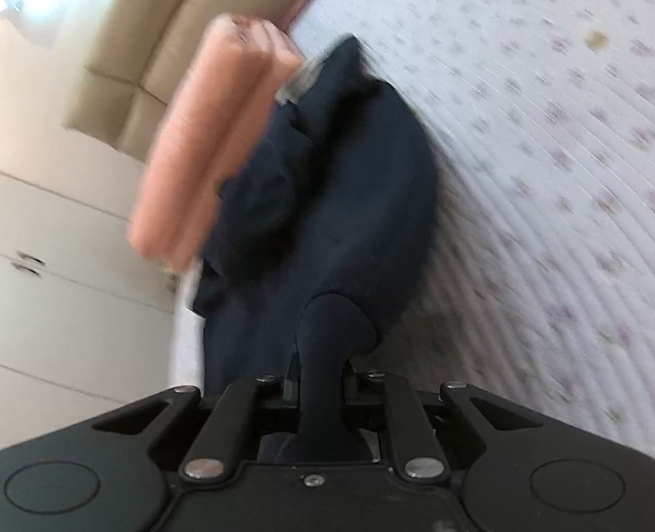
What's the as-the-crow-flies distance from the bedspread located at 564,144 to the spot at 520,177? Spell it out.
Forty millimetres
Estimate depth: the spot at 50,294. Spell it out.
One thousand two hundred eighty millimetres
Where along the depth axis is the bedspread located at 564,144, counting from the camera? Spell it out.
Two hundred millimetres
How far from the spot at 574,88 is the spot at 104,319? Spell it out.
One thousand seven hundred twelve millimetres
When you look at this photo, can you tell me which of the two, the spot at 574,88 or the spot at 40,52, is positioned farther away from the camera that took it?
The spot at 40,52
Which object, the spot at 104,319 or the spot at 35,482, has more distance to the camera?
The spot at 104,319
Farther one, the spot at 520,177 or the spot at 123,14?
The spot at 123,14
